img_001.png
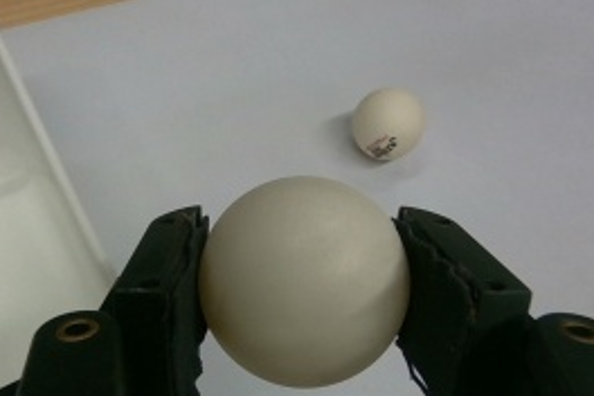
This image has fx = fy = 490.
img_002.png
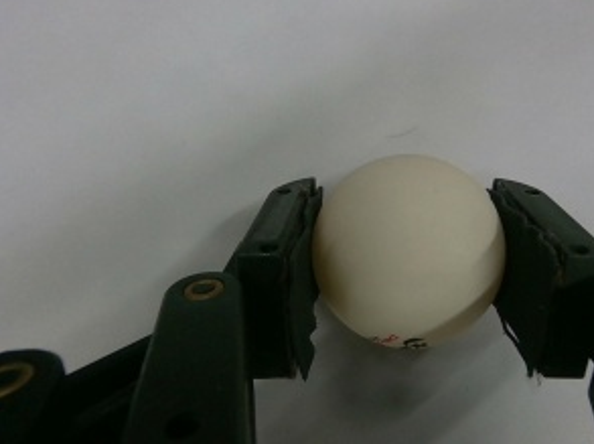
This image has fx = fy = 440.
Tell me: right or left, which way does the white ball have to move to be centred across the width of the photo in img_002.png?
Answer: left
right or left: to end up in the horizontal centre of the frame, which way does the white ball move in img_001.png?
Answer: left
